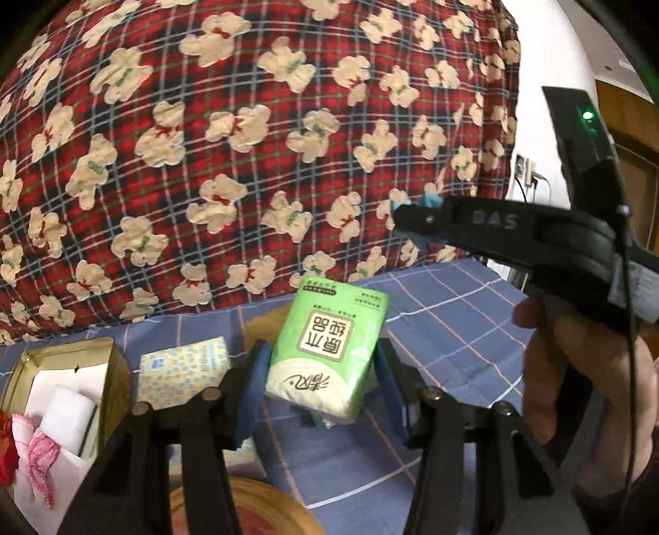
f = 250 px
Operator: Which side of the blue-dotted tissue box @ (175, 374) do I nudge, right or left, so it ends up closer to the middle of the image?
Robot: left
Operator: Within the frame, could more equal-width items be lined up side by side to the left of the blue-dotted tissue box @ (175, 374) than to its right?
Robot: no
